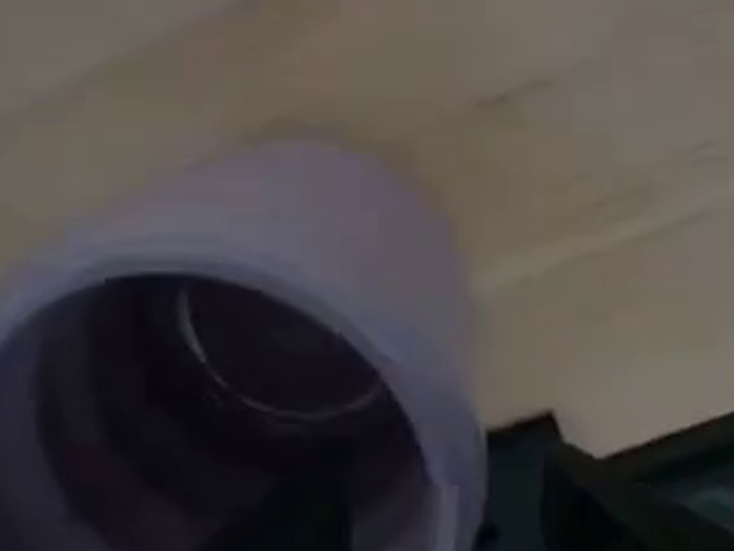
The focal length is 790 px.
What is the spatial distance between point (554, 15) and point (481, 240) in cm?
5.9

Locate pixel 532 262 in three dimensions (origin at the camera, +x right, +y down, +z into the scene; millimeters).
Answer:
(45, -3, 216)

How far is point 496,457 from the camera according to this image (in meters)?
0.23

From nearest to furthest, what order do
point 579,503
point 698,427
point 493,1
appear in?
1. point 579,503
2. point 493,1
3. point 698,427

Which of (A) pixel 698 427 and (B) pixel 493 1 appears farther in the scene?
(A) pixel 698 427

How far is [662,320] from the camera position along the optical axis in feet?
0.71

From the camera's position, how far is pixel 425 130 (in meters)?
0.21

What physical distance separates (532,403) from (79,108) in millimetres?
149

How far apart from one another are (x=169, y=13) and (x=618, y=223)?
0.420 ft

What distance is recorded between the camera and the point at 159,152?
0.708ft

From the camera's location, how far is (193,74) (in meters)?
0.21

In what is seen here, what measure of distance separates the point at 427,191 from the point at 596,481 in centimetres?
13.2

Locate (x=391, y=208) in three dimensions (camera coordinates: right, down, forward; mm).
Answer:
(6, -15, 179)

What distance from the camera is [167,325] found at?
0.698 feet

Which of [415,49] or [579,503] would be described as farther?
[415,49]

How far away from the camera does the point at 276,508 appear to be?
0.269 ft

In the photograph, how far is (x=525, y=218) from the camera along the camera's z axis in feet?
0.70

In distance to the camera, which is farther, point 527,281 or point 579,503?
point 527,281

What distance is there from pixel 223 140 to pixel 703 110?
0.12m

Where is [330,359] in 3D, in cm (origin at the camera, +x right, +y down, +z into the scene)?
(-1.0, 2.3, 21.8)

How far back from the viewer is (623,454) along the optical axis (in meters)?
0.23

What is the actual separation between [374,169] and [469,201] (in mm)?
28

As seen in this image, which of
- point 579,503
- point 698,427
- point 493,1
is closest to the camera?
point 579,503
